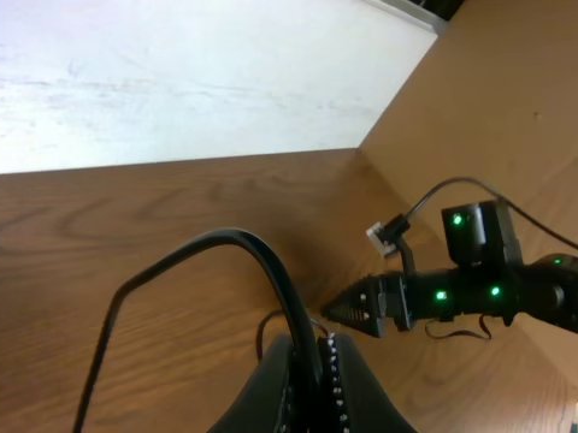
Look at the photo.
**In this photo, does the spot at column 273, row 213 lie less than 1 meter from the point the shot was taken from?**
yes

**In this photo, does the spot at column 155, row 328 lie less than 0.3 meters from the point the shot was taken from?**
no

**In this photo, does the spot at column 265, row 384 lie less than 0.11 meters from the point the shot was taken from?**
yes

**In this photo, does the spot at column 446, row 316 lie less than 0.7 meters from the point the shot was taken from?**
yes

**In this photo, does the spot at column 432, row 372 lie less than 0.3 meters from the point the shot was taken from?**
no

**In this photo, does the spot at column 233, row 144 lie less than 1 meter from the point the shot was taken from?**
yes

